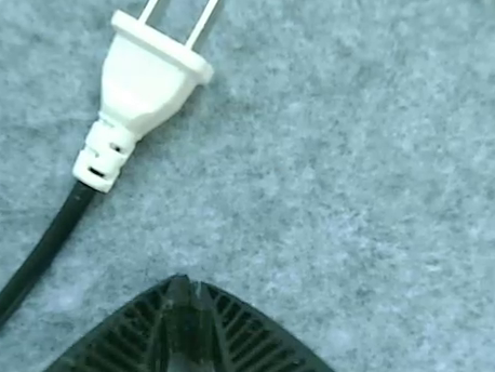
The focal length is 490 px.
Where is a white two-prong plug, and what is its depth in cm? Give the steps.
Position in the image: (152, 71)
Edge pixels: (103, 71), (190, 93)
Apparent size = √((190 - 103)² + (93 - 71)²) = 90 px
Real size ≈ 2.0 cm
Distance from the camera = focal length × real size / apparent size = 490 × 2.0 / 90 = 10.9 cm
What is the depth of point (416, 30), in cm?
12.4
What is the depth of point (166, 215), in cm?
12.0
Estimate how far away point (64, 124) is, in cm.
12.0
